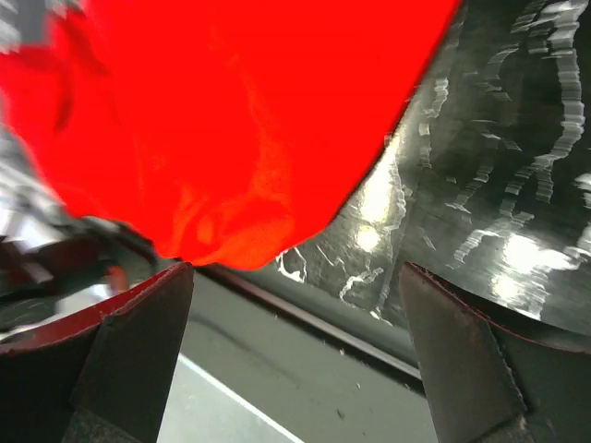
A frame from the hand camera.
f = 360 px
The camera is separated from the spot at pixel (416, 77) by 18 centimetres.
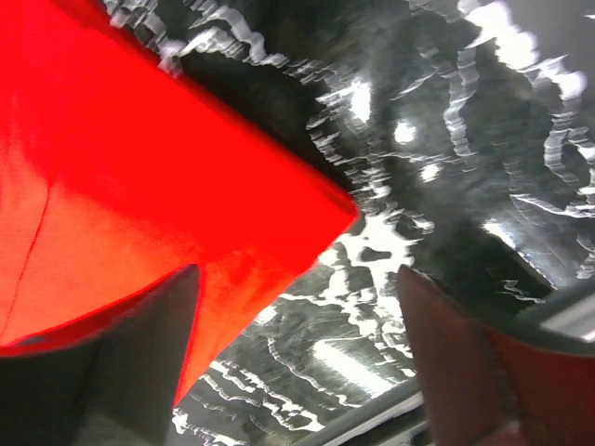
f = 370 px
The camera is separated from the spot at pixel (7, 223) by 17 centimetres.
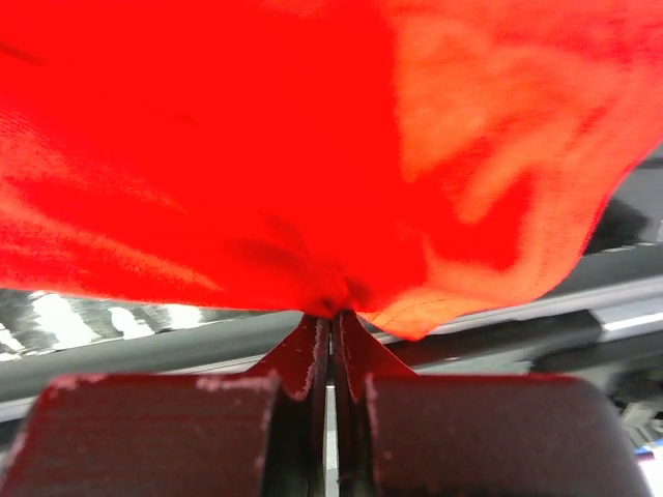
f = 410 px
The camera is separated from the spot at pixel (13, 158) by 9 centimetres.
